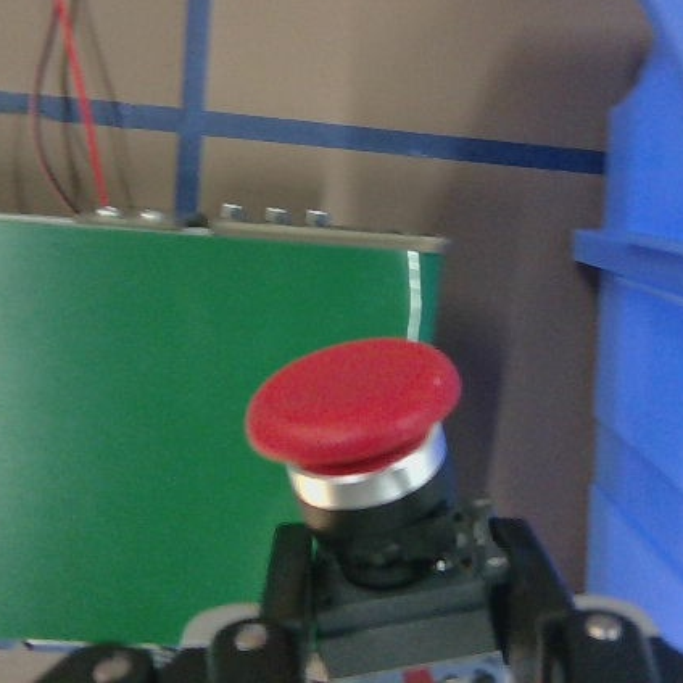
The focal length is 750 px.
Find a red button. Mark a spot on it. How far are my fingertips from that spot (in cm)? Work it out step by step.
Where the fingertips would meet: pixel (401, 566), depth ≈ 16.0 cm
Red button: pixel (351, 408), depth ≈ 14.1 cm
Forward = object depth - fingertip depth = 14.1 - 16.0 = -1.9 cm
Right of the fingertips ≈ -1.1 cm
Down from the fingertips ≈ -3.7 cm
Total distance = √(forward² + right² + down²) = √((-1.9)² + (-1.1)² + (-3.7)²) = 4.3 cm
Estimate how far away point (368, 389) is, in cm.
14.7
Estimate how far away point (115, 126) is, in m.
0.303
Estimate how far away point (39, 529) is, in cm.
25.5
